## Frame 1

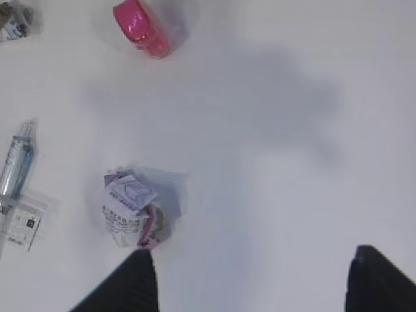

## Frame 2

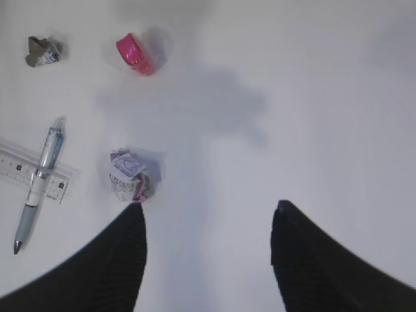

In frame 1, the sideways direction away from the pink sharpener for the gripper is right.
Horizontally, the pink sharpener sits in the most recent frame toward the left.
